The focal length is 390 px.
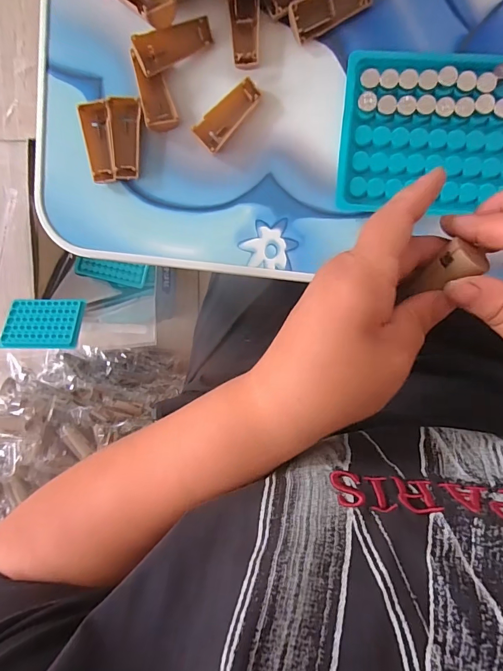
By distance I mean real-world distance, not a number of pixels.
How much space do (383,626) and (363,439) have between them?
0.317 ft

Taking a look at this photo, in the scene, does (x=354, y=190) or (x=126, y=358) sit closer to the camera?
(x=354, y=190)

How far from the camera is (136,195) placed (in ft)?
0.886

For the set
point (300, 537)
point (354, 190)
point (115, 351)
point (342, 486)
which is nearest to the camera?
point (300, 537)

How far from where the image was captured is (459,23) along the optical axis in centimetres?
23.9

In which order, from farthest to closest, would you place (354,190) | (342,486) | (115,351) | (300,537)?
(115,351)
(354,190)
(342,486)
(300,537)

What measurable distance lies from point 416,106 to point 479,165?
0.180 feet

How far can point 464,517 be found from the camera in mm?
162

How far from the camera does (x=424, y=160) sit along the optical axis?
24.5cm

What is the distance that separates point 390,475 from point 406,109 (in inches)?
8.49

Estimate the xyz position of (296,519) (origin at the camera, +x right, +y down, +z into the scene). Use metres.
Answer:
(0.019, 0.079, 0.166)

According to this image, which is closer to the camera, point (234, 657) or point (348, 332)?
point (234, 657)

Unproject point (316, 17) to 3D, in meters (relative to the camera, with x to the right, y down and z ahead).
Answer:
(0.040, -0.195, 0.238)

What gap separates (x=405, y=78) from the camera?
0.774 ft

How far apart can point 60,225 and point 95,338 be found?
0.608 meters

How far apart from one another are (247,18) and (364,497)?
0.287 metres

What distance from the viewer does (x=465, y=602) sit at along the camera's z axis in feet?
0.454

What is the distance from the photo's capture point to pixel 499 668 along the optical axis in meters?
0.130

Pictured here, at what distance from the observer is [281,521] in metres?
0.167

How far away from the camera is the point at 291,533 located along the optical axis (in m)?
0.160

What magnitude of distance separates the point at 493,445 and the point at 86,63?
13.65 inches

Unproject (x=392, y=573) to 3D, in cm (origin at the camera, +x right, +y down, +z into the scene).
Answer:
(5.4, 9.1, 14.7)

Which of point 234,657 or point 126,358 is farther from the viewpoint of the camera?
point 126,358
